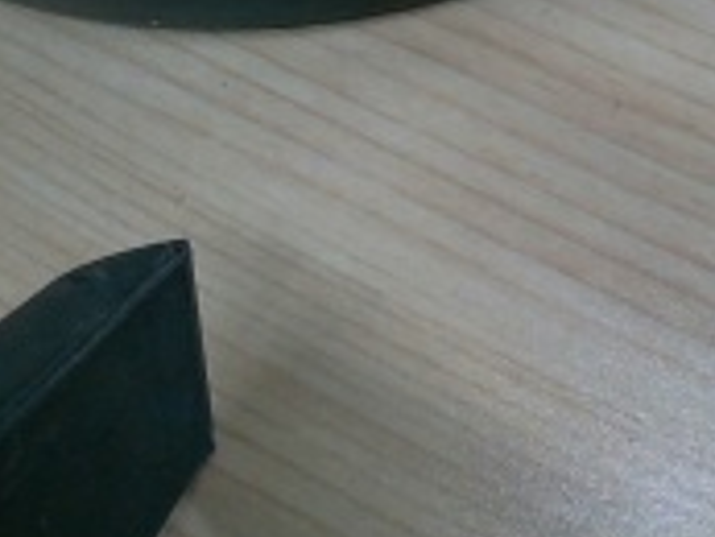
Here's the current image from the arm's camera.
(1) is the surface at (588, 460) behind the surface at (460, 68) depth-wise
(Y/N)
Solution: N
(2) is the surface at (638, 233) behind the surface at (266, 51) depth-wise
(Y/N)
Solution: N
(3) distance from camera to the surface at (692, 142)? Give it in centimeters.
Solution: 11.8 cm
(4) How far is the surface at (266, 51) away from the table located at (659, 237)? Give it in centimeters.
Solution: 6.4 cm
